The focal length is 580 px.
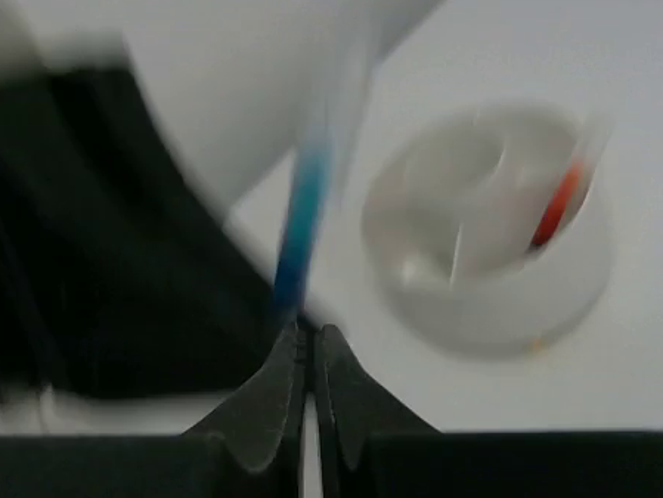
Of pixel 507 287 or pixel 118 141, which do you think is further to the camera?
pixel 507 287

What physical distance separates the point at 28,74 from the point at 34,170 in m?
0.038

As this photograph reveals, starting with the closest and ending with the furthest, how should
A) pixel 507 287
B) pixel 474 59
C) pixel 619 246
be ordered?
pixel 507 287 → pixel 619 246 → pixel 474 59

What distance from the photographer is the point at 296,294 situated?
0.536ft

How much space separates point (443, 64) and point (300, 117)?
213 millimetres

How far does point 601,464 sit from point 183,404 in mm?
158

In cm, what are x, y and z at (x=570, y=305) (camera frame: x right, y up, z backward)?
(14.2, -3.3, -34.7)

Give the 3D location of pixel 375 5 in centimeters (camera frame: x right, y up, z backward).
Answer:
(5.8, 31.9, -75.7)

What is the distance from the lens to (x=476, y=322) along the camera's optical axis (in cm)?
34.5

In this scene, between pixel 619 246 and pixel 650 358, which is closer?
pixel 650 358

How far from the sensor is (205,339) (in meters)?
0.164

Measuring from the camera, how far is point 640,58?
48.7cm

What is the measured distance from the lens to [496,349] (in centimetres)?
38.6

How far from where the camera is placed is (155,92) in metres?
0.647

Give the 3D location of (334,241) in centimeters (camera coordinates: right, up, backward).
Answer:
(0.2, 0.7, -53.0)

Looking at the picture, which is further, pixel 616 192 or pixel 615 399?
pixel 616 192

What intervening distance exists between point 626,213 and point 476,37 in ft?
0.992

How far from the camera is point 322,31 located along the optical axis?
729 millimetres

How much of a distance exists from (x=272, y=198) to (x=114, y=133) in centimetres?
45.4

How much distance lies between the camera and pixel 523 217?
34.7 centimetres

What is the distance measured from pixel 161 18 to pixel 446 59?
310 mm

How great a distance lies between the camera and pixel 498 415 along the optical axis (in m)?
0.358

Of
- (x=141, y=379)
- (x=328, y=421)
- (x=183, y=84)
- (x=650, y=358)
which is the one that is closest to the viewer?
(x=328, y=421)
